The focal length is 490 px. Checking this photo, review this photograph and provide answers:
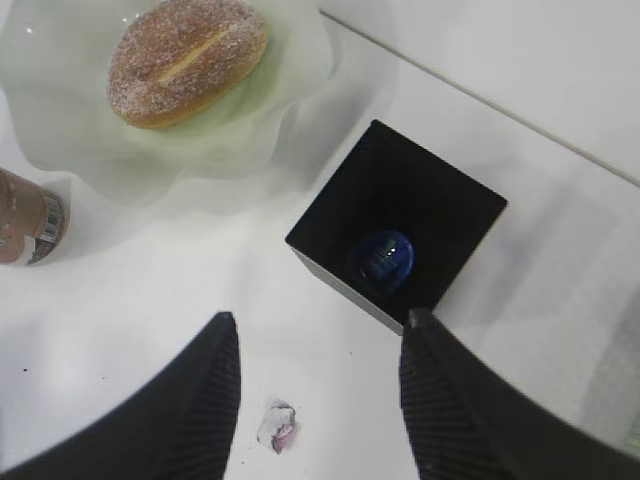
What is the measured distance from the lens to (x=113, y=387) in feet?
1.04

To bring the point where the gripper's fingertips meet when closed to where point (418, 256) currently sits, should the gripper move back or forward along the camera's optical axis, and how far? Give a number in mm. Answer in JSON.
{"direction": "forward", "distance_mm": 94}

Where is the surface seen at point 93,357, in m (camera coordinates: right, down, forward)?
(-0.149, 0.089, 0.322)

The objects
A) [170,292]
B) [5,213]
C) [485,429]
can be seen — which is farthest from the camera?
[170,292]

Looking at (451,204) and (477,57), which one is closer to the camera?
(451,204)

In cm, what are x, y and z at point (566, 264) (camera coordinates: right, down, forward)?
(15.2, 2.7, 30.7)

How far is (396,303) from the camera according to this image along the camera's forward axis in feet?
0.69

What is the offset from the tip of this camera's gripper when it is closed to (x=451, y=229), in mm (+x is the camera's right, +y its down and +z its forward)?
(58, -22, 96)

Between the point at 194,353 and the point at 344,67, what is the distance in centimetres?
29.5

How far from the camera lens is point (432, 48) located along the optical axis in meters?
0.35

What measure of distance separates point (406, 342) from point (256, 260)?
8.85 inches

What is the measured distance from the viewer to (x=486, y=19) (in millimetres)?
351

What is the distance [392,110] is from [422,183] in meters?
0.13

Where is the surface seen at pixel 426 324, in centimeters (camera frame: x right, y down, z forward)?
(2.3, 2.3, 10.6)

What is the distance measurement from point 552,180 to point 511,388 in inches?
10.64

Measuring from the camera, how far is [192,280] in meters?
0.33

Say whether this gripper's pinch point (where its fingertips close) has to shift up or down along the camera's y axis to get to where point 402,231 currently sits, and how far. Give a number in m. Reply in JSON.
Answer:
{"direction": "up", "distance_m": 0.021}

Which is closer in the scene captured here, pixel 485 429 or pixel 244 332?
pixel 485 429

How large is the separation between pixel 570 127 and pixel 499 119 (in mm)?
45

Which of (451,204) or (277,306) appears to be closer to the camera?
(451,204)

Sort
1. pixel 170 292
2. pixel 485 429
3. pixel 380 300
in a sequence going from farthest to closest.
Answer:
pixel 170 292 → pixel 380 300 → pixel 485 429

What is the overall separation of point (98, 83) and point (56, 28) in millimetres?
43

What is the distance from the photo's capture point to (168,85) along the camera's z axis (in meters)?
0.30

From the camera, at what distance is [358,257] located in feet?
0.72

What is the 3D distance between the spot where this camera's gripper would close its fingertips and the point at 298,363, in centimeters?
19.9

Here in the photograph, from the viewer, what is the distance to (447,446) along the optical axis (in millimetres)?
85

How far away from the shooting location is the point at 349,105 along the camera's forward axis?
1.137 feet
